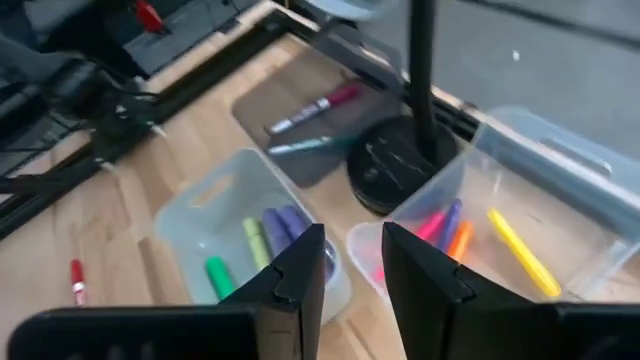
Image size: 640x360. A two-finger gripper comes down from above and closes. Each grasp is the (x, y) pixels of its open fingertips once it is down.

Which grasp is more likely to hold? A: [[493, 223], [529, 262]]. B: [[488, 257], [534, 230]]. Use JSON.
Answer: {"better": "B", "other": "too_narrow"}

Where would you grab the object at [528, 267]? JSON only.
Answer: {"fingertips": [[500, 259], [533, 241]]}

